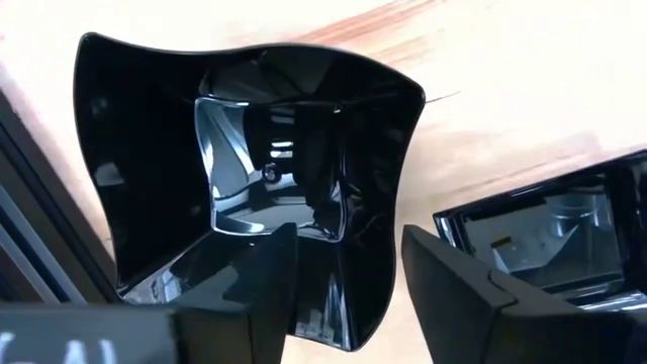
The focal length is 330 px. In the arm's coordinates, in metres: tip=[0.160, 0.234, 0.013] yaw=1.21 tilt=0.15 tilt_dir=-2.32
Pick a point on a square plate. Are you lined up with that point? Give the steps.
Square plate: at (551, 238)
Spot straight below the gripper: (356, 235)
Error right in the image ≈ 0.066 m
Error up in the image ≈ -0.001 m
Image right, in the arm's axes = (cos(yaw), sin(yaw)) = (cos(1.21), sin(1.21)) = (0.353, 0.936)
Image up, in the arm's axes = (-sin(yaw), cos(yaw)) = (-0.936, 0.353)
Move = error right × image right + error up × image up = 0.066 × (0.353, 0.936) + (-0.001) × (-0.936, 0.353) = (0.024, 0.061) m
Target = tip + move = (0.160, 0.234) + (0.024, 0.061) = (0.184, 0.295) m
Length of the move = √(0.024² + 0.061²) = 0.066 m
Lined up (within 0.02 m)? 0.066 ≥ 0.02, so no
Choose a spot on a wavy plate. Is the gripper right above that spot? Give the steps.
Wavy plate: at (253, 171)
Spot straight below the gripper: (356, 235)
Error right in the image ≈ -0.037 m
Error up in the image ≈ 0.021 m
Image right, in the arm's axes = (cos(yaw), sin(yaw)) = (cos(1.21), sin(1.21)) = (0.353, 0.936)
Image up, in the arm's axes = (-sin(yaw), cos(yaw)) = (-0.936, 0.353)
Move = error right × image right + error up × image up = -0.037 × (0.353, 0.936) + 0.021 × (-0.936, 0.353) = (-0.033, -0.027) m
Target = tip + move = (0.160, 0.234) + (-0.033, -0.027) = (0.127, 0.207) m
Length of the move = √((-0.033)² + (-0.027)²) = 0.043 m
Lined up (within 0.02 m)? 0.043 ≥ 0.02, so no
